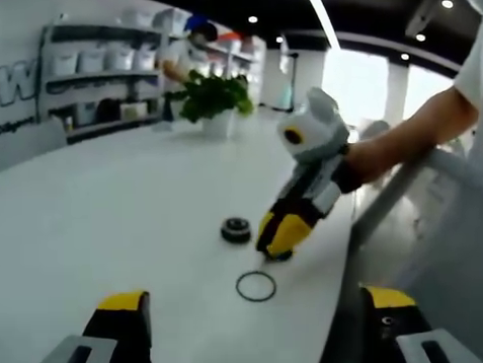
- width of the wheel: 4 cm
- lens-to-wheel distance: 29 cm
